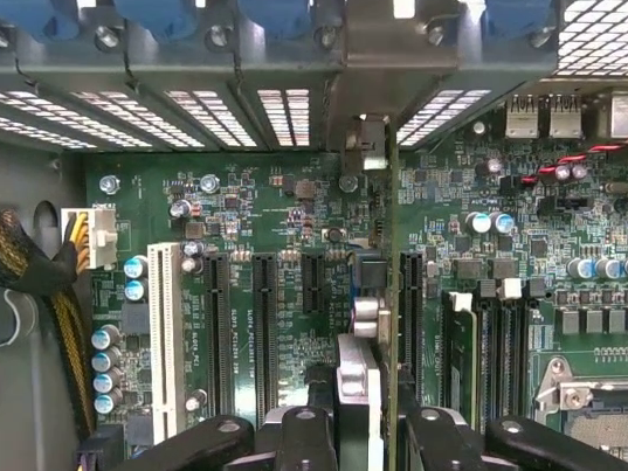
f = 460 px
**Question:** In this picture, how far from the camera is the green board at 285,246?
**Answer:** 19.7 centimetres

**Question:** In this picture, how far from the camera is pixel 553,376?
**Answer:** 19.9 centimetres

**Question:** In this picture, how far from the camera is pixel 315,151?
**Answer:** 19.6 centimetres

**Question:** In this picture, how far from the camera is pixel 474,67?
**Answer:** 8.9 centimetres

